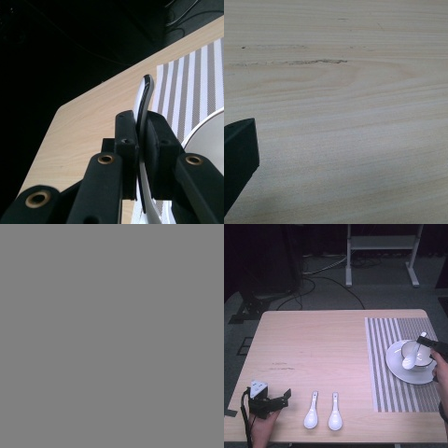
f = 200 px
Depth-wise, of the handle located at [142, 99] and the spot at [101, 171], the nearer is the spot at [101, 171].
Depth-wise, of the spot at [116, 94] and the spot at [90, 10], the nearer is the spot at [116, 94].
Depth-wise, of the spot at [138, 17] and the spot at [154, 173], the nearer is the spot at [154, 173].
